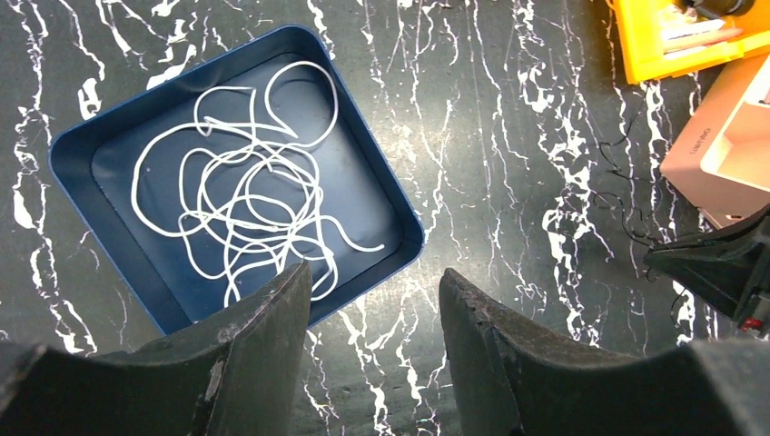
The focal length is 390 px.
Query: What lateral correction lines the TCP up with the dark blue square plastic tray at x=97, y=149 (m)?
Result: 0.200 metres left
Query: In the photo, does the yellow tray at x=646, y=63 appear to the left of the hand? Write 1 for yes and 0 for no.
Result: 0
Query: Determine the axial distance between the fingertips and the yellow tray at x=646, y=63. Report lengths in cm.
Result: roughly 24.6 centimetres
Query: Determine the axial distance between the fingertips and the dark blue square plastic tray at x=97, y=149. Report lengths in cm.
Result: roughly 13.7 centimetres
